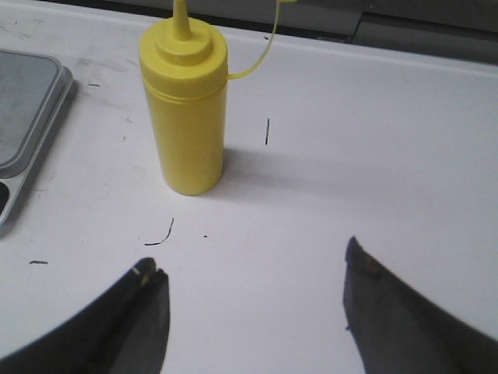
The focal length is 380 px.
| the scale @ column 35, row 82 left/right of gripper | left |
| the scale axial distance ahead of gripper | 30 centimetres |
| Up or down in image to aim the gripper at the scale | up |
